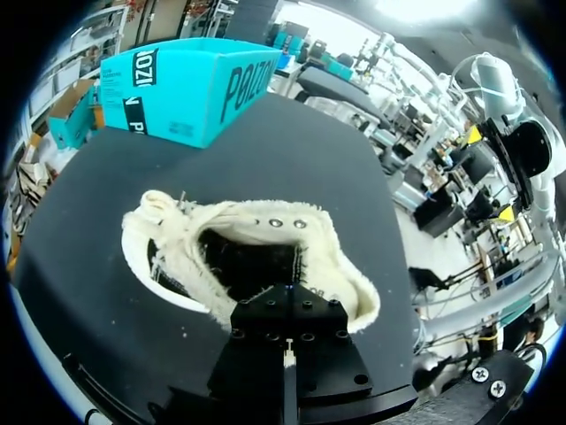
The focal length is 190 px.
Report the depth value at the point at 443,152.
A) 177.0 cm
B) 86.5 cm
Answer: A)
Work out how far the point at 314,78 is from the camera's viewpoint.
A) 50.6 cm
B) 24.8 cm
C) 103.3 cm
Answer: C)
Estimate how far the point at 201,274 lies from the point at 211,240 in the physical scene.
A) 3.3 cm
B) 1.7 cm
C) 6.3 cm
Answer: A)
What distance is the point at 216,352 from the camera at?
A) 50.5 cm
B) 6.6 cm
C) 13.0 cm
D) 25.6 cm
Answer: C)
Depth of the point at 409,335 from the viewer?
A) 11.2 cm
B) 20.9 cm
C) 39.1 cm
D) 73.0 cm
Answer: B)
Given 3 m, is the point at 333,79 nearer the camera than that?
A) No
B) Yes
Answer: B)
